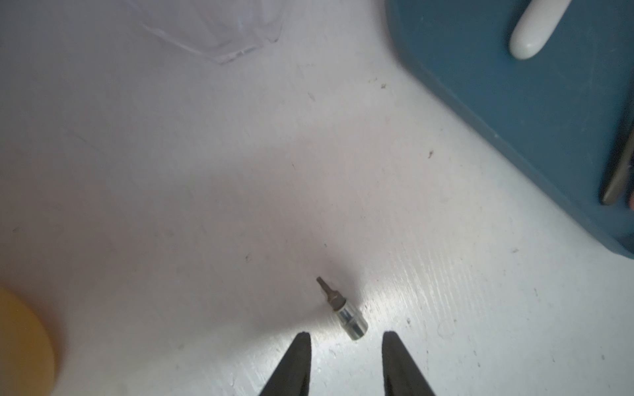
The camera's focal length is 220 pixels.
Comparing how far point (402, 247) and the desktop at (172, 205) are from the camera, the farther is point (402, 247).
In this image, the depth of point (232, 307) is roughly 0.106 m.
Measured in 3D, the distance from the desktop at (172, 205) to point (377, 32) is 0.123 m.
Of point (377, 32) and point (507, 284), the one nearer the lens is point (377, 32).
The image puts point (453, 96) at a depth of 0.113 m.
